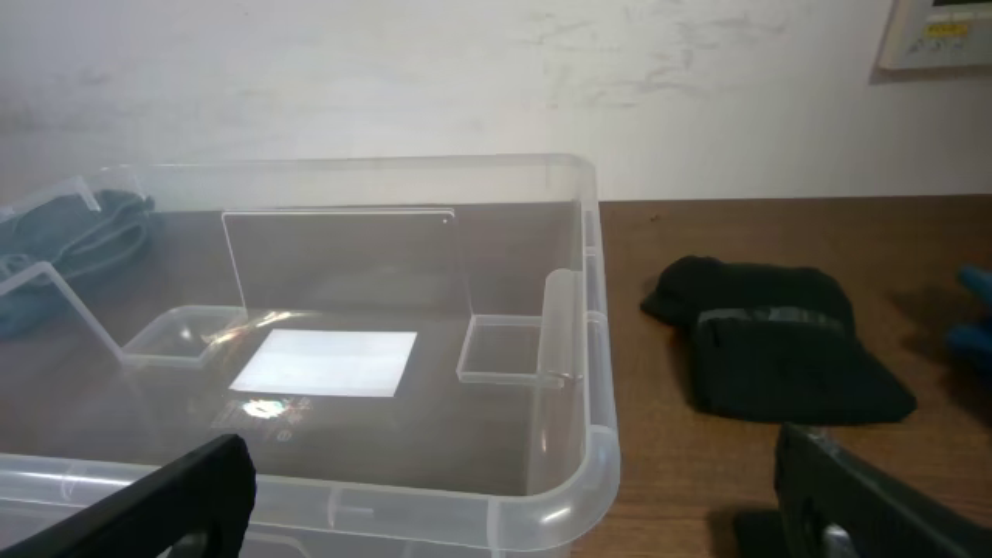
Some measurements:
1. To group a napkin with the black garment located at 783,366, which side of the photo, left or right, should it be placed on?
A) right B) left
A
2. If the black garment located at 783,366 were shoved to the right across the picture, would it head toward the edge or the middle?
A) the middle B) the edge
B
